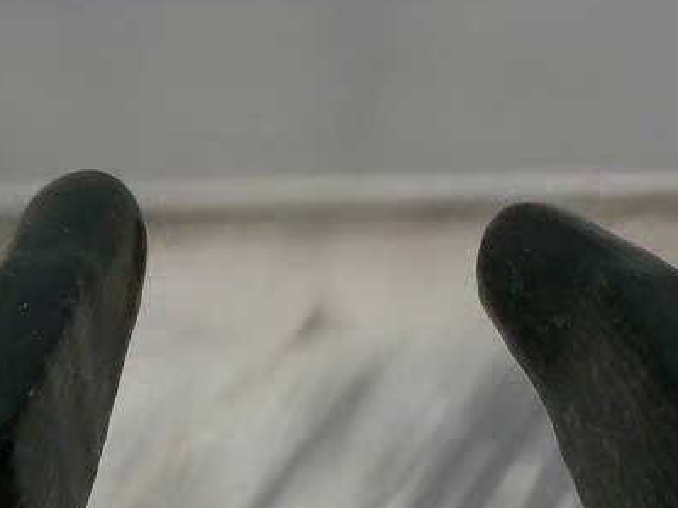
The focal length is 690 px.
distance from camera to the marble floor at pixel (x=292, y=432) (centimeters)? A rough figure will do.
Answer: The depth is 82 cm.
Which object has the greater depth, the point at (x=60, y=185) or the point at (x=109, y=112)?
Answer: The farther one is the point at (x=109, y=112).
Depth of the point at (x=561, y=232) from the viewer (centimeters)? A rough figure will do.
Answer: I'd estimate 9 cm.
